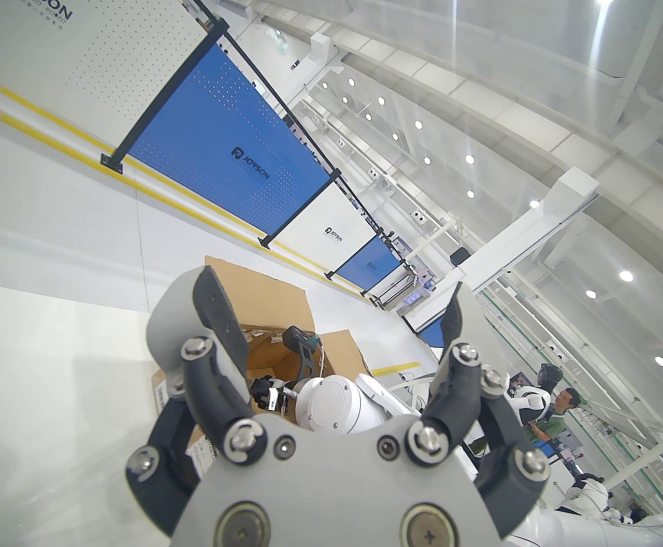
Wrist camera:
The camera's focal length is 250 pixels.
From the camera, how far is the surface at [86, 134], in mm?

1469 mm

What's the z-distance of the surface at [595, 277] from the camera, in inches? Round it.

261 in

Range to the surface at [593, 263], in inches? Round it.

258 in

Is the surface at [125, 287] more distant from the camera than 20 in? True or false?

true

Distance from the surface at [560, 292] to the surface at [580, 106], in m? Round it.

5.32 m

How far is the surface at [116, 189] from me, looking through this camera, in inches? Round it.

59 in

